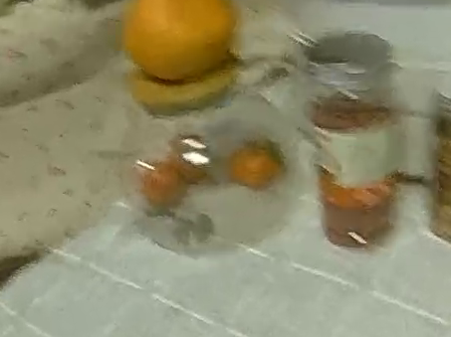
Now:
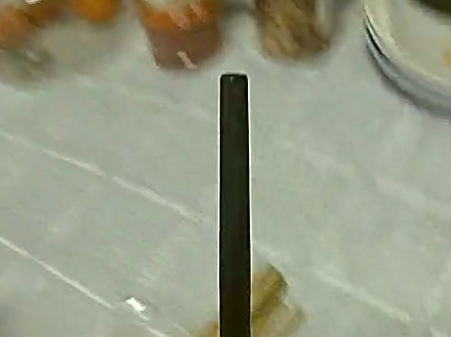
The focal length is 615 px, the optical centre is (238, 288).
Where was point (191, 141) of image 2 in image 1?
[384, 328]
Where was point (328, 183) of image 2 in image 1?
out of view
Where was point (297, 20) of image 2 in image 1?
out of view
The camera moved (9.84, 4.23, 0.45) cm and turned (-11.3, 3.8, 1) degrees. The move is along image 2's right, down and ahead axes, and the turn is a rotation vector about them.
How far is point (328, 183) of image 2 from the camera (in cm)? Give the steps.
In image 1: out of view, so can't triangulate
Depth ≈ 35.2 cm
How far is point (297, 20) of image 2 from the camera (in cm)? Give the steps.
In image 1: out of view, so can't triangulate
Depth ≈ 38.8 cm
